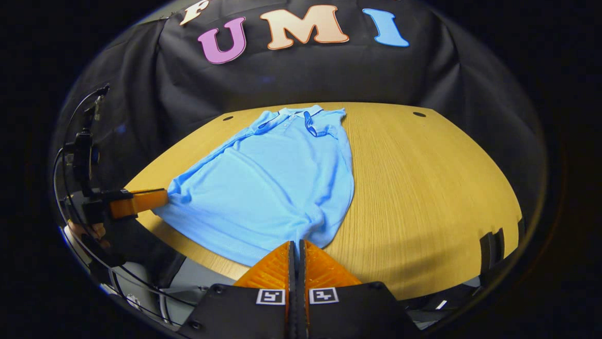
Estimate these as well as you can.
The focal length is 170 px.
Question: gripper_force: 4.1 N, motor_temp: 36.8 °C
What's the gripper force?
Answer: The gripper force is 4.1 N.

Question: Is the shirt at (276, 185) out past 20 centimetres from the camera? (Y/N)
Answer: Y

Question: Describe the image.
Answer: A light blue collared shirt lies on a wooden table in front of black fabric with colorful letters on it, with one gripper at the bottom edge and another at the left touching the shirt.

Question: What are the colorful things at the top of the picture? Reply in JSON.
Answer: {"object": "letters"}

